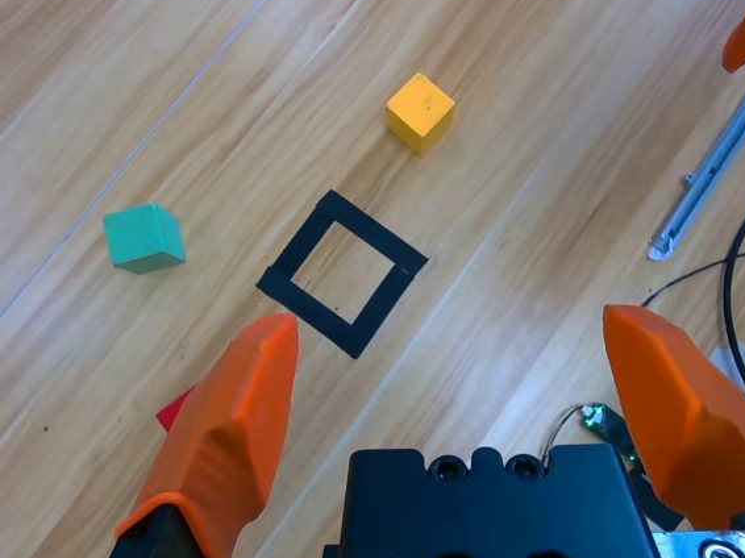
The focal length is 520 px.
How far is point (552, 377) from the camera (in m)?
0.42
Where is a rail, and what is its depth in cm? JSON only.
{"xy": [737, 125], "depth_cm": 44.4}
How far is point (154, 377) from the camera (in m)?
0.41
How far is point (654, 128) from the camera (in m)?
0.45
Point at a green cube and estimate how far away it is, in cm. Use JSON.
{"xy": [142, 237], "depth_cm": 38.7}
